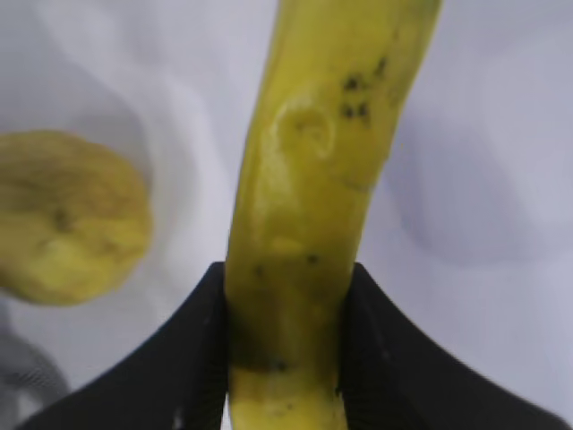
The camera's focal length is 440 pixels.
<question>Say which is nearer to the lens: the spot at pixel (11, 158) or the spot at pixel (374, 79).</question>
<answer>the spot at pixel (374, 79)</answer>
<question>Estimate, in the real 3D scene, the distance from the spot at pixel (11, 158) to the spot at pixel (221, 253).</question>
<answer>approx. 0.097m</answer>
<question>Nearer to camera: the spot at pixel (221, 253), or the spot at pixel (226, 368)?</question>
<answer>the spot at pixel (226, 368)</answer>
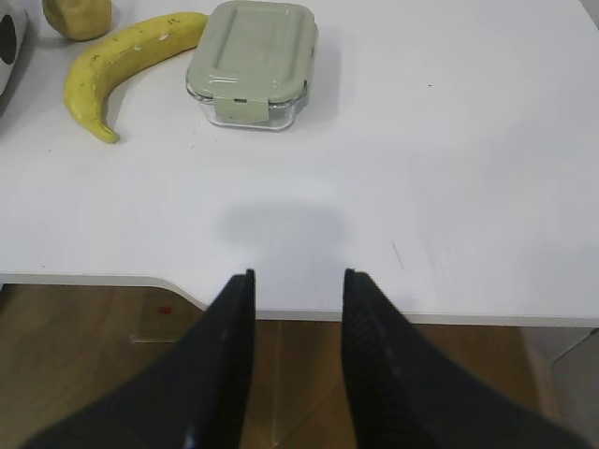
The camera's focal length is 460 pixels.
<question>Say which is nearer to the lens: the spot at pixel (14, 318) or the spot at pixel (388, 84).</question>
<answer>the spot at pixel (388, 84)</answer>
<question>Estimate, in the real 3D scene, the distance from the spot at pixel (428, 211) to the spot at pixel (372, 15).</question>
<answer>approx. 0.288m</answer>
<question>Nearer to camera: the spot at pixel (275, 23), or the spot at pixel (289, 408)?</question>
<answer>the spot at pixel (275, 23)</answer>
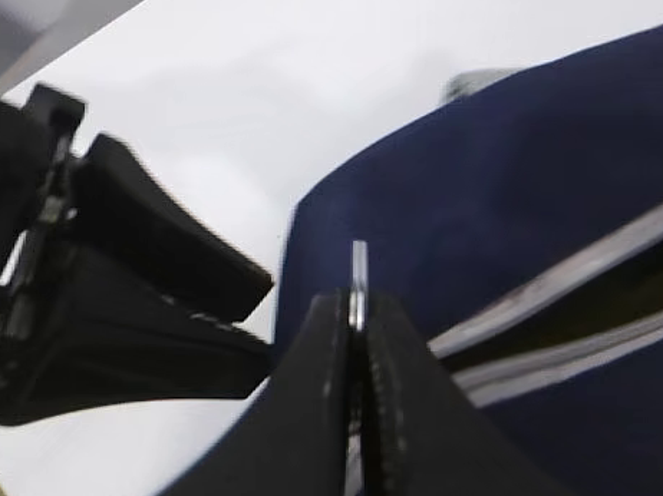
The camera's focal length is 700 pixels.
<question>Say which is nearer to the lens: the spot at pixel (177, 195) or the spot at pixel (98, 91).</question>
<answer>the spot at pixel (177, 195)</answer>
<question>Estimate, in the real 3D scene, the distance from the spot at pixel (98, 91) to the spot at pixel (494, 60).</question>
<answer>approx. 0.358m</answer>
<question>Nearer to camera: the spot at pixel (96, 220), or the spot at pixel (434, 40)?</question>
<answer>the spot at pixel (96, 220)</answer>
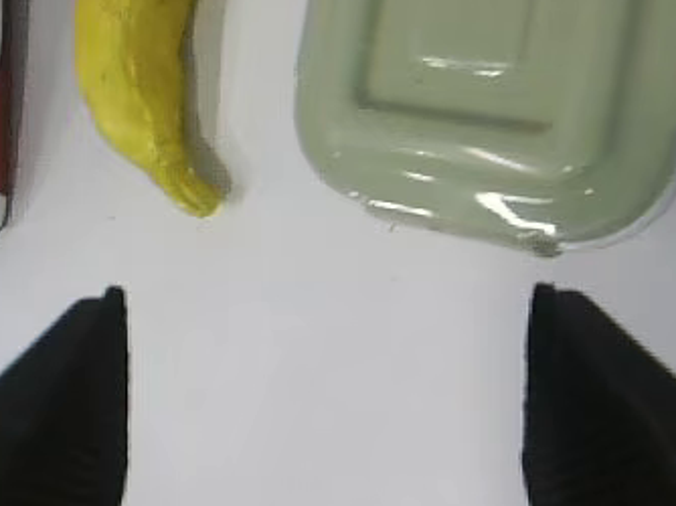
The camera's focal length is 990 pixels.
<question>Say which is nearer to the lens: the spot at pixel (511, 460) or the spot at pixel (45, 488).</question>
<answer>the spot at pixel (45, 488)</answer>
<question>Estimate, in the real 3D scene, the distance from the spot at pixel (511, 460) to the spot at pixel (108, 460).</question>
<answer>approx. 0.191m</answer>
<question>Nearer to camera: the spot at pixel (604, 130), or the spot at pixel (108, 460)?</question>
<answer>the spot at pixel (108, 460)</answer>
